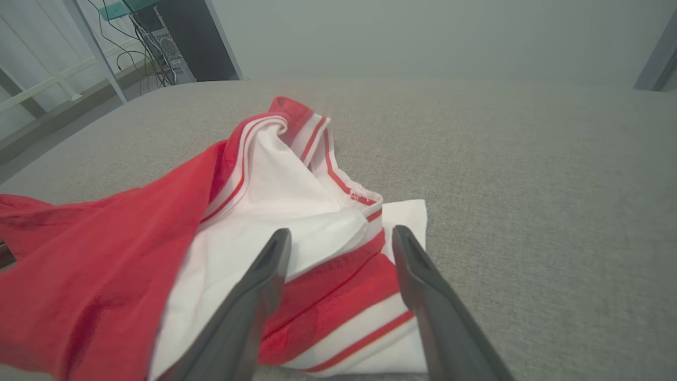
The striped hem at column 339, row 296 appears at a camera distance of 11.5 centimetres.
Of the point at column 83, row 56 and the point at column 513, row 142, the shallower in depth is the point at column 513, row 142.
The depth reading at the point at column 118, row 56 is 206.0 centimetres.
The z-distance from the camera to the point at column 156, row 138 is 32.1 centimetres.
